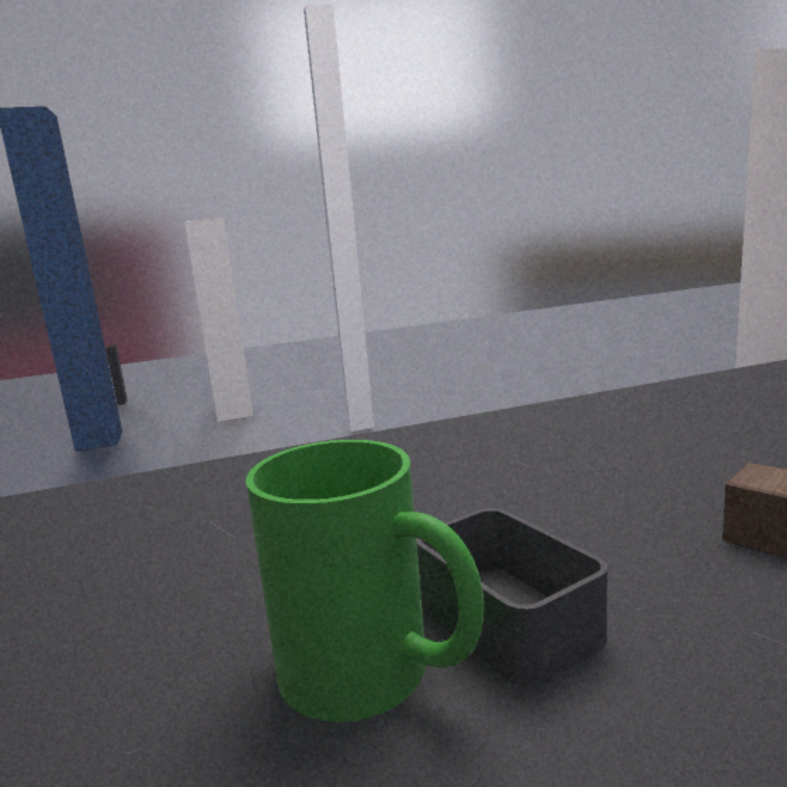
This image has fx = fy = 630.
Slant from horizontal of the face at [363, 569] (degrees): 90 deg
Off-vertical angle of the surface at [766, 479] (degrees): 90 deg
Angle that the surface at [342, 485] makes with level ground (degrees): 90 deg
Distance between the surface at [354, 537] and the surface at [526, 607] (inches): 3 inches
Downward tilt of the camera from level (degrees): 15 deg
